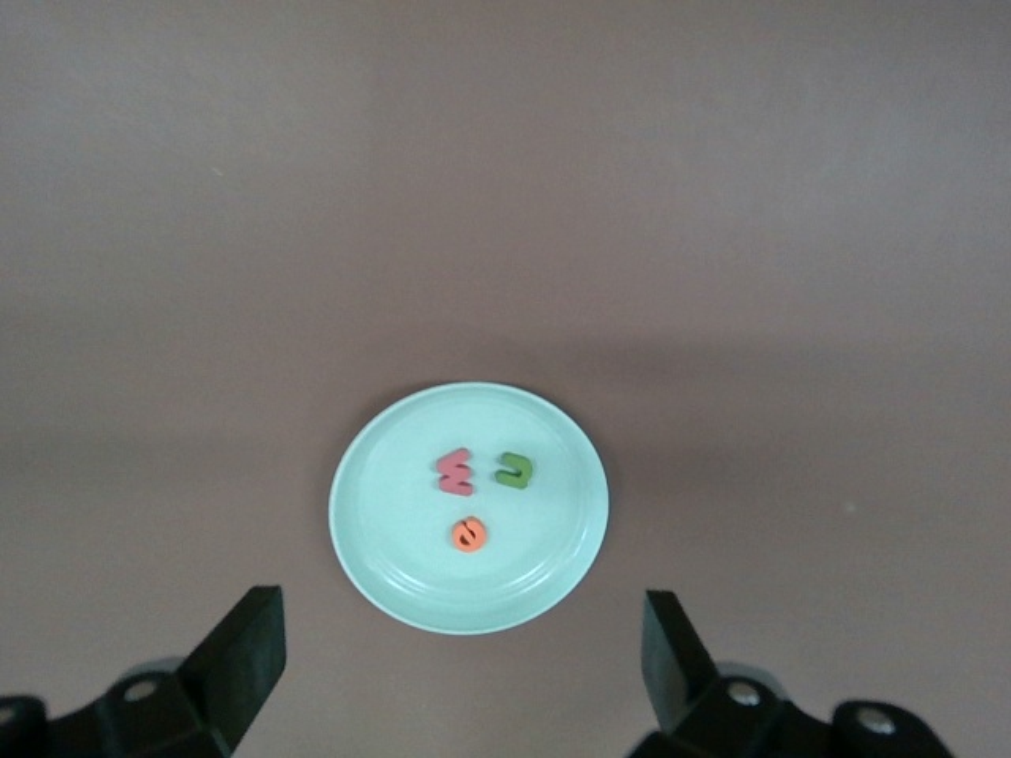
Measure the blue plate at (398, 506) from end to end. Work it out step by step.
Actual span ≈ 19.6 cm
Edges: (330, 508), (607, 508)
Apparent span = 607 − 330 = 277 px
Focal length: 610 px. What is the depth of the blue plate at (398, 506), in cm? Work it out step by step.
Depth = focal length × actual span / apparent span = 610 × 19.6 / 277 = 43.2 cm
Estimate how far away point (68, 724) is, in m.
0.104
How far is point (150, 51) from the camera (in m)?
0.357
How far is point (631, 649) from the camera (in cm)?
50.3
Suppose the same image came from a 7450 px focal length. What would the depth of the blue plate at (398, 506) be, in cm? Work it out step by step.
Depth = focal length × actual span / apparent span = 7450 × 19.6 / 277 = 527.1 cm
